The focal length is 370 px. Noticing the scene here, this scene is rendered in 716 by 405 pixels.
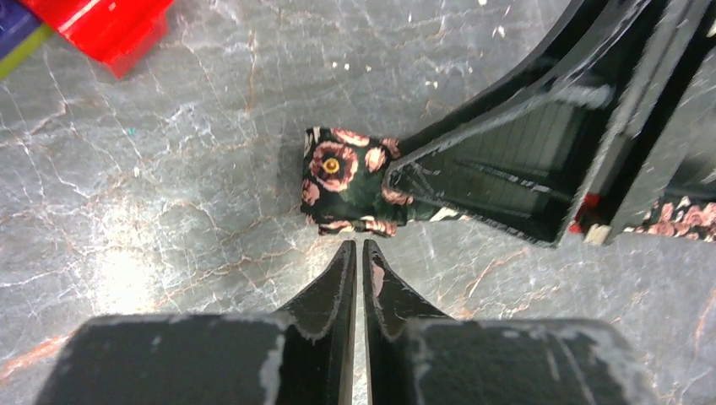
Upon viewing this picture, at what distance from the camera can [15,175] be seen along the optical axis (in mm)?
149

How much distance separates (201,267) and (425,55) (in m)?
0.180

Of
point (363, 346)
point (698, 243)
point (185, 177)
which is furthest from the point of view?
point (698, 243)

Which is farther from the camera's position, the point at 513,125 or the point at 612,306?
the point at 612,306

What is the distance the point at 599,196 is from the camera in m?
0.147

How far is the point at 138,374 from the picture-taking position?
31 millimetres

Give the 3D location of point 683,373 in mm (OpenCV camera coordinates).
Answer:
(307, 163, 348)

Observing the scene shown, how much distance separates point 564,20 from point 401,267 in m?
0.150

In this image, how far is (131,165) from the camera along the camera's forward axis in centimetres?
16.5

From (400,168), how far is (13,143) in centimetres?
16.2

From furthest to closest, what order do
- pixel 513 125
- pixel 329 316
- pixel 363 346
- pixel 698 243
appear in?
pixel 698 243 → pixel 363 346 → pixel 513 125 → pixel 329 316

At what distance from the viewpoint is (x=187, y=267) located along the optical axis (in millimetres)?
175

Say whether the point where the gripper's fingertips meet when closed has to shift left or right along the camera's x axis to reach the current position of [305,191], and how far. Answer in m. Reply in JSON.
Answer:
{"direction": "left", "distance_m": 0.026}

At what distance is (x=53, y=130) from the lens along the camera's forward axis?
0.505ft

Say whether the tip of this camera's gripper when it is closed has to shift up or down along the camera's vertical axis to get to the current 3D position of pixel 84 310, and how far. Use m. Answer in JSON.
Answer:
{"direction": "down", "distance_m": 0.028}

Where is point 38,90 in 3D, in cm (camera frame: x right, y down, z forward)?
(-13.7, -4.8, 15.2)

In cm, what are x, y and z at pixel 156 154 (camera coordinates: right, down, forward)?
(-9.7, -2.3, 17.0)

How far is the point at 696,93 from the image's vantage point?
0.112 m

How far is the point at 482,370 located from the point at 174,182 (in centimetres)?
17.5

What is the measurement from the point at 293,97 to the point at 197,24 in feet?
0.186

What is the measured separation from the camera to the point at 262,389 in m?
0.030

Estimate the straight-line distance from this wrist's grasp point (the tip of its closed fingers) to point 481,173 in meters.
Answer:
0.063

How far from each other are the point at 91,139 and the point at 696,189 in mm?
251

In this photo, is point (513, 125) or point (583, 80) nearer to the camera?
point (583, 80)

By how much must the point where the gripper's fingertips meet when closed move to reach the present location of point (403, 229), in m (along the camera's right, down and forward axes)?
(0.026, -0.003, 0.073)

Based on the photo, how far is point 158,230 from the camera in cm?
17.0
